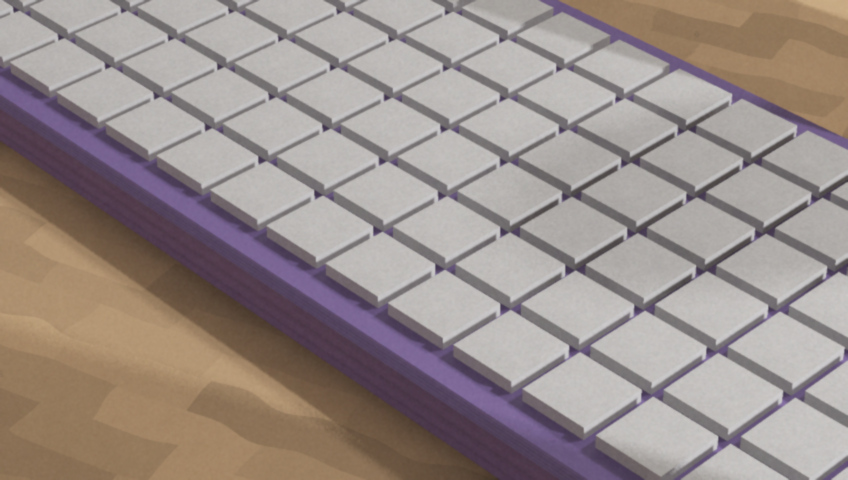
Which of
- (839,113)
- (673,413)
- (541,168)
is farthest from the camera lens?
(839,113)

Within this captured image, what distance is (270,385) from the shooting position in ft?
1.439

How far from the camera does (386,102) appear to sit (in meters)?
0.495

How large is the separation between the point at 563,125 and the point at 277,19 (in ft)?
0.270

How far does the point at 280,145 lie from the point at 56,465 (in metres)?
0.098

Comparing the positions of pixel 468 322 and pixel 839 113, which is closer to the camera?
pixel 468 322

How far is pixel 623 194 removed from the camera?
1.520 ft

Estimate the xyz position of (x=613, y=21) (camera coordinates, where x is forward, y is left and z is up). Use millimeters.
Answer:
(558, -49, 57)

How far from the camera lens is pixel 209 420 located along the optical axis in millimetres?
430

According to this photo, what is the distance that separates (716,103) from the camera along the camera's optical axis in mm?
493

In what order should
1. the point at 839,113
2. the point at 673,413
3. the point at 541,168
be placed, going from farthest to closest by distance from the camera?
the point at 839,113 > the point at 541,168 > the point at 673,413

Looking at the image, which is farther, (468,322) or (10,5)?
(10,5)

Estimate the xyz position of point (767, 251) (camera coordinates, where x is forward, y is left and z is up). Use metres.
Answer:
(0.446, -0.071, -0.002)

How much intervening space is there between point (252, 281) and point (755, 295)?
10.4cm

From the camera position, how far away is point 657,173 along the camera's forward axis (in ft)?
1.552

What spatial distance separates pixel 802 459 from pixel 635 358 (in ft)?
0.135

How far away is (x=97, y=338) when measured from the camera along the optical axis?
17.80 inches

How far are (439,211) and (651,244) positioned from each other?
4.6 cm

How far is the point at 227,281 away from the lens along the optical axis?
0.458m

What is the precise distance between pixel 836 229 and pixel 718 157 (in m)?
0.035

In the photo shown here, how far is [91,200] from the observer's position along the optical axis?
489mm

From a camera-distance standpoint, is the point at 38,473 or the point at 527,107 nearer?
the point at 38,473

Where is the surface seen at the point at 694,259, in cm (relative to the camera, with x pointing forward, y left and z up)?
(44.6, -5.6, -0.4)
